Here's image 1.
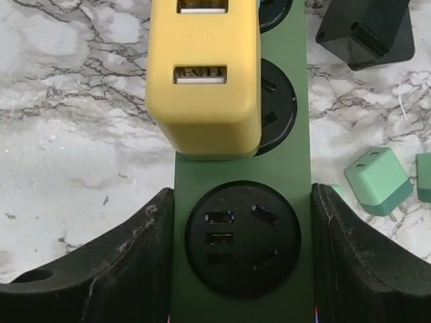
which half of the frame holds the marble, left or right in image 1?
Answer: Left
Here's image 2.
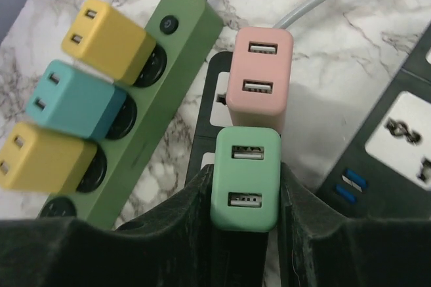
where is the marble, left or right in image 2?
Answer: Right
